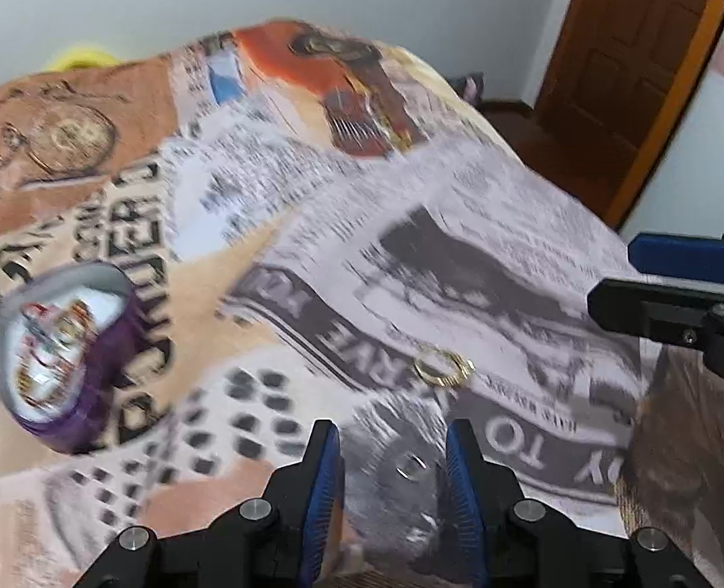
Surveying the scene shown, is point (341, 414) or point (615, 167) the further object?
point (615, 167)

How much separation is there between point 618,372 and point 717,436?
85mm

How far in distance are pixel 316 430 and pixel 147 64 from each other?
2.474 feet

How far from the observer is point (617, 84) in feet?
4.726

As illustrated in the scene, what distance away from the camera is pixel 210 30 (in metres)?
1.083

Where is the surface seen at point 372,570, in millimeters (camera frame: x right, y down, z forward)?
(2, 88, 111)

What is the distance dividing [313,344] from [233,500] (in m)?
0.074

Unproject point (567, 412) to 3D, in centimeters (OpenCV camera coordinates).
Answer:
(8.9, 5.0, 15.7)

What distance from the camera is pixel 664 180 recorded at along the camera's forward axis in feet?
3.129

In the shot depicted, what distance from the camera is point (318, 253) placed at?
0.211m

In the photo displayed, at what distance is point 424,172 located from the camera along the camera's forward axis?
1.016 feet

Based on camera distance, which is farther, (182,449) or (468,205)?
(468,205)

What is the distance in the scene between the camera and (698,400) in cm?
17.4

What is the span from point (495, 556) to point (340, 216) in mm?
198

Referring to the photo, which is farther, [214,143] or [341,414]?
[214,143]

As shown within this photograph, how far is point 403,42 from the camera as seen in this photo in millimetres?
1468

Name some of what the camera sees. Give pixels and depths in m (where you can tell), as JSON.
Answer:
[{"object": "small silver ring", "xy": [411, 466]}, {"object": "bed", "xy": [527, 218], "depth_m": 0.298}, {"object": "gold ring", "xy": [442, 366]}]

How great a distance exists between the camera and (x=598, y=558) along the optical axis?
0.190 ft
